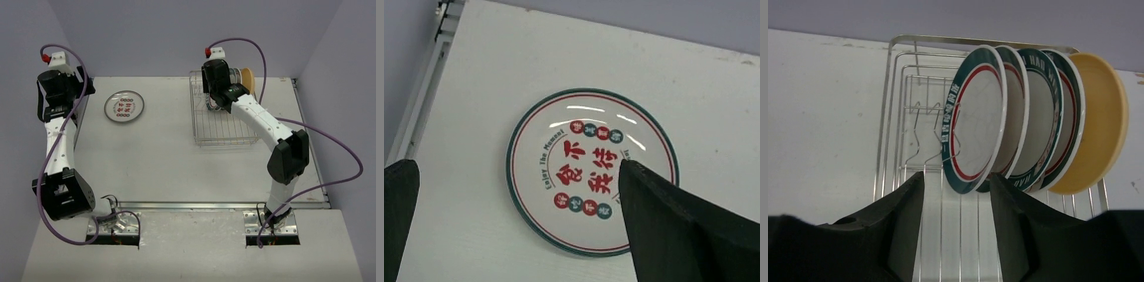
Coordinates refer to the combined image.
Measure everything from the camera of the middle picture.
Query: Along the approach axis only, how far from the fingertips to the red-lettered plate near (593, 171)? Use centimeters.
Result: Roughly 16.4 cm.
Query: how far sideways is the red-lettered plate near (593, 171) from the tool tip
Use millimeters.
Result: Best guess: 78 mm right.
